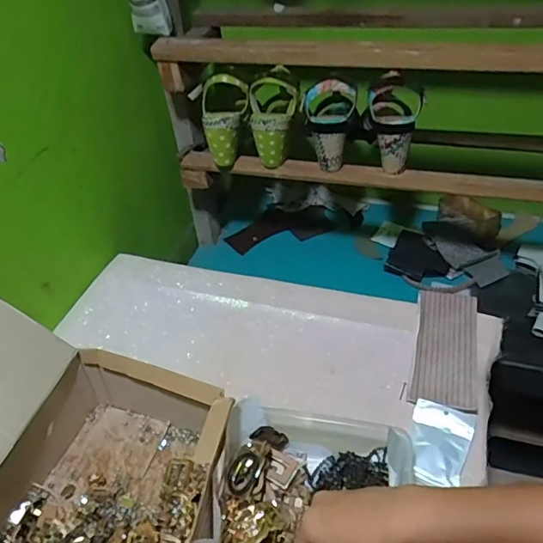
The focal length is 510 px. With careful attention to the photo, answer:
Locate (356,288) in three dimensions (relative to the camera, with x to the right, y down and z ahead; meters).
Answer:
(0.179, 0.035, 1.071)

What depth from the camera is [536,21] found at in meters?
0.771

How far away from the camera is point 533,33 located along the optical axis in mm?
759

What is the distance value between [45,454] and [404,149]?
63.6 cm

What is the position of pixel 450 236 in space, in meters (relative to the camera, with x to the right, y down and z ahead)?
(0.364, -0.071, 1.029)

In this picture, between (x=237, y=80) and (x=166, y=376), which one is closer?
(x=166, y=376)

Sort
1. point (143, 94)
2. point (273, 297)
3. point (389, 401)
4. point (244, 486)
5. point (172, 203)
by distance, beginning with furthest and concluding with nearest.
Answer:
point (172, 203)
point (143, 94)
point (273, 297)
point (389, 401)
point (244, 486)

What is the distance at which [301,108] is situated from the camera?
85.0 centimetres

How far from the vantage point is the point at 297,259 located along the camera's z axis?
1103 mm

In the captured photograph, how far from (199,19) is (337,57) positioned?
0.344 metres

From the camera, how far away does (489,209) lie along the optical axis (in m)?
1.084

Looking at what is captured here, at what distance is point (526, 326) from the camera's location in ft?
2.829

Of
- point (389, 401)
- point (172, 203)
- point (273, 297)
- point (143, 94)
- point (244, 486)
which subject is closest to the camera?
point (244, 486)

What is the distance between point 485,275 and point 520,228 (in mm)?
250

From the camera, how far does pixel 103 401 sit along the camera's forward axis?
25.75 inches

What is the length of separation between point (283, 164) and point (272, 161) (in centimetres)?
2.1

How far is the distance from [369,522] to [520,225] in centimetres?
93.2

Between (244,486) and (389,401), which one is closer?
(244,486)

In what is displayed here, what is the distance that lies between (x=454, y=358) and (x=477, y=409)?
0.079 m

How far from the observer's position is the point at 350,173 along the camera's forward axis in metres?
0.823

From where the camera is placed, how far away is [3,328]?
553mm

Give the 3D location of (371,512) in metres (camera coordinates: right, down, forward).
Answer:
(0.080, 0.193, 0.406)

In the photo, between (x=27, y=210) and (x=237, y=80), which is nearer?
(x=27, y=210)
